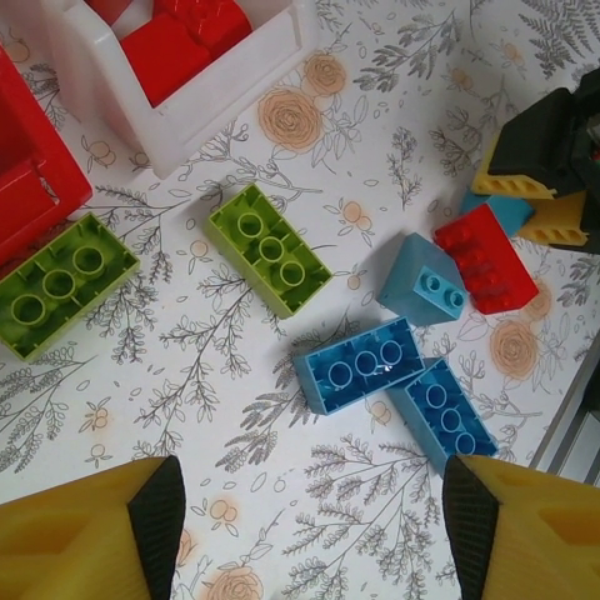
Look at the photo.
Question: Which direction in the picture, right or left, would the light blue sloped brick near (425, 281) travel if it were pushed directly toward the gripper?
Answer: left

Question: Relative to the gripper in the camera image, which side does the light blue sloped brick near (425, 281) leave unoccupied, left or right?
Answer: left

